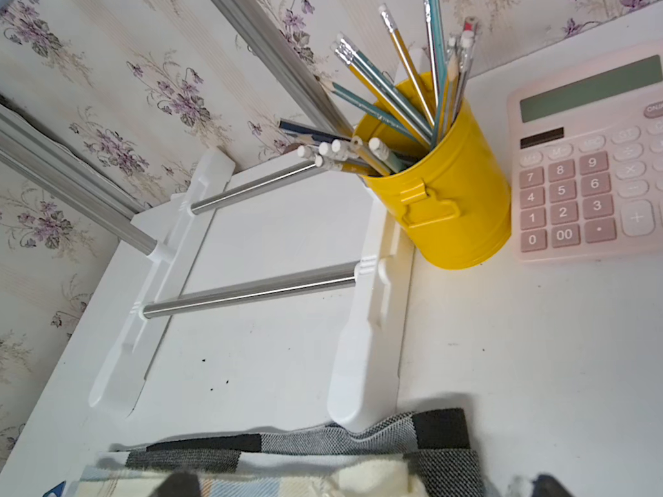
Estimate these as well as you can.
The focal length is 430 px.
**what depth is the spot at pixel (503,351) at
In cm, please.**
29.2

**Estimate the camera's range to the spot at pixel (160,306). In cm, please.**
55.7

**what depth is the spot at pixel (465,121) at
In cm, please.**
27.0

